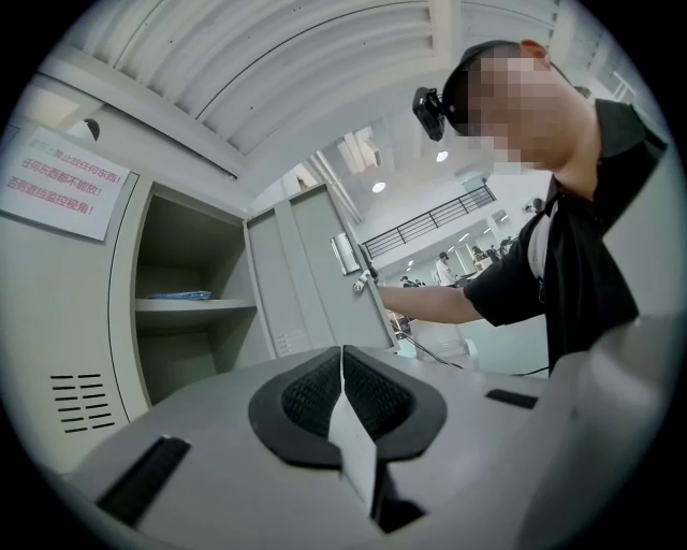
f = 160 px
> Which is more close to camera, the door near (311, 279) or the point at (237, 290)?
door near (311, 279)
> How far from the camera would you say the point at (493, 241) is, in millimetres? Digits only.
4993
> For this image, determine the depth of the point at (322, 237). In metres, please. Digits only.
0.374
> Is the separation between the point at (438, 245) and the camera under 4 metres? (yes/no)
no
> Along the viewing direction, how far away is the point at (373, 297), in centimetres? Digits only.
33.0
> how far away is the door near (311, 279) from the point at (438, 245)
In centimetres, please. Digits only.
666.8
